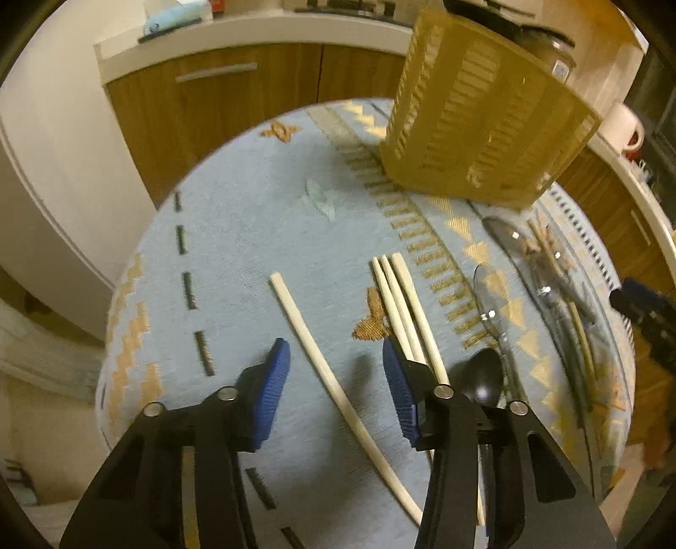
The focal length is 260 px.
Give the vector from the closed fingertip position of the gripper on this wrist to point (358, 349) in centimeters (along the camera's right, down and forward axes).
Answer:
(1.2, 0.3, 0.9)

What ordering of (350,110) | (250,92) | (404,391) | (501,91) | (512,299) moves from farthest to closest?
1. (250,92)
2. (350,110)
3. (512,299)
4. (501,91)
5. (404,391)

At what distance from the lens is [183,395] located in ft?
0.375

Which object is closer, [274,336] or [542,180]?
[274,336]

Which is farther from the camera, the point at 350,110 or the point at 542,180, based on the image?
the point at 350,110

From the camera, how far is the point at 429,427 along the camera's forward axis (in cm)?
6.8

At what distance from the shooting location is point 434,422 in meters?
0.070

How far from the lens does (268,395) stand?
8.9 centimetres

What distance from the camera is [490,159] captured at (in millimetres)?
167

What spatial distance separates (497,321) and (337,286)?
116 mm

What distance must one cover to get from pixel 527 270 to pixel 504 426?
17.6 cm

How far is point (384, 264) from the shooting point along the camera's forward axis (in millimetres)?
162

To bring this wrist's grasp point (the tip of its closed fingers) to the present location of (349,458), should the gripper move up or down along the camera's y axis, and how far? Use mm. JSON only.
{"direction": "down", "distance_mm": 58}

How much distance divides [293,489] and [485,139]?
0.840 feet

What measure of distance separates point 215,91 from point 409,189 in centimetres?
38.0

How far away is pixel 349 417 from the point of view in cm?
12.2

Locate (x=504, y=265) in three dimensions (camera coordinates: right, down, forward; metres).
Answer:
(0.137, -0.012, 0.182)

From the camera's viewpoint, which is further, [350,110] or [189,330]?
[350,110]

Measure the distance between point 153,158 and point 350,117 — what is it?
0.432 m

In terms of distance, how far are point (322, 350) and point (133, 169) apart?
1.849 feet

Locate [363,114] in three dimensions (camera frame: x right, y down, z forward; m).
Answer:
(0.029, -0.191, 0.254)

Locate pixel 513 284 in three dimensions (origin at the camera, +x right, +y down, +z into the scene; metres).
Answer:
(0.142, 0.004, 0.175)

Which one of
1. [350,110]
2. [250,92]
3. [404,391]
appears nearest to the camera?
[404,391]

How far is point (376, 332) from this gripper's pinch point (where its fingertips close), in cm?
2.7

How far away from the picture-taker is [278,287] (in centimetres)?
14.9

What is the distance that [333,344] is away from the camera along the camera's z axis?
14.0 centimetres

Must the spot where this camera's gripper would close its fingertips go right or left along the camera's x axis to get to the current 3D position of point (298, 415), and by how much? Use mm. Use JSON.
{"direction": "left", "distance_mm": 20}
